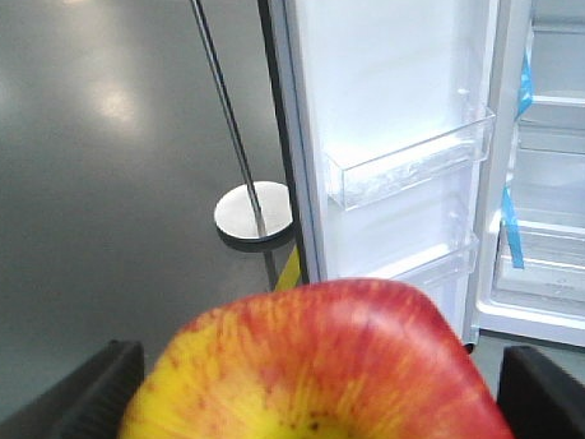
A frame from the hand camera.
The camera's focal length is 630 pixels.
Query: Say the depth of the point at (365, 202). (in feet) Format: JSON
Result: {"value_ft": 3.2}
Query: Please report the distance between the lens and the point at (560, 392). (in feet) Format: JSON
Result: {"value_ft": 0.3}
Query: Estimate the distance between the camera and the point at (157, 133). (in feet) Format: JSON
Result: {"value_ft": 8.2}
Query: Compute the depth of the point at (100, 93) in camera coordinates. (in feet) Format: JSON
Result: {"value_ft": 9.2}
